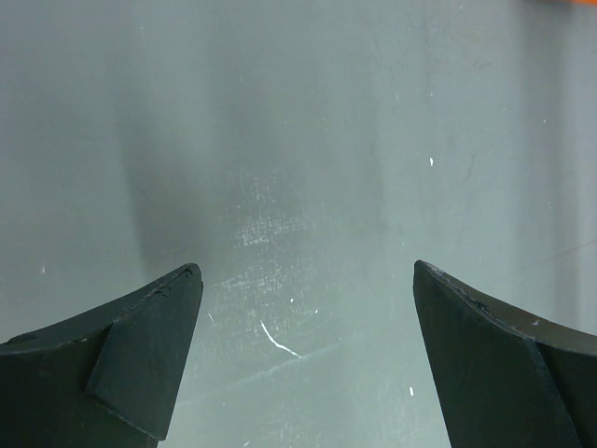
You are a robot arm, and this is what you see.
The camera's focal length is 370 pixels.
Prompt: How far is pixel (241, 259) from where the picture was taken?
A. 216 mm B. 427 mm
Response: A.

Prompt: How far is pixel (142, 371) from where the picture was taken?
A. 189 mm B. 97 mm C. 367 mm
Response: B.

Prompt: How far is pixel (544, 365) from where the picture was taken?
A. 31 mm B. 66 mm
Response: B.

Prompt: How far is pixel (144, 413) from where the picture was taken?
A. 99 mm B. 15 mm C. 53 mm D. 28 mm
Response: A.

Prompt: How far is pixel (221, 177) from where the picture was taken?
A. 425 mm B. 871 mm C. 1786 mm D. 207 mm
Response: D.

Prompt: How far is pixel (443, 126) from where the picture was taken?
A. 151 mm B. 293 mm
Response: B.

